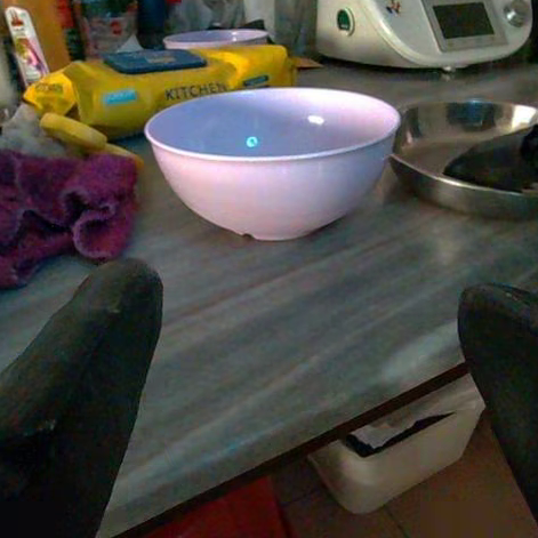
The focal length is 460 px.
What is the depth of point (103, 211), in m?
0.250
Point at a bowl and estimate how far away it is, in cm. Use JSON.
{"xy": [272, 149], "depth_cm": 30.8}
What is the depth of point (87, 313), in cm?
7.0
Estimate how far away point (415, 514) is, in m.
0.803
